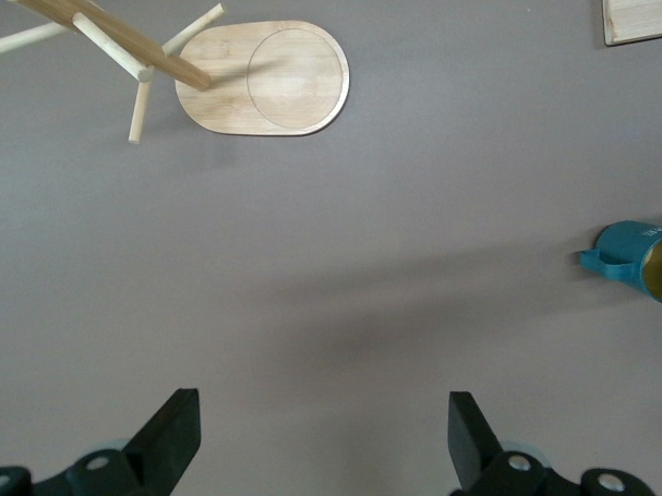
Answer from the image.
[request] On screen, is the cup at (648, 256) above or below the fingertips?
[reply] above
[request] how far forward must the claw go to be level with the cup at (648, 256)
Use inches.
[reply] 11.5
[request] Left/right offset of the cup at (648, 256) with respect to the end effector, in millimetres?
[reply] 329 to the right
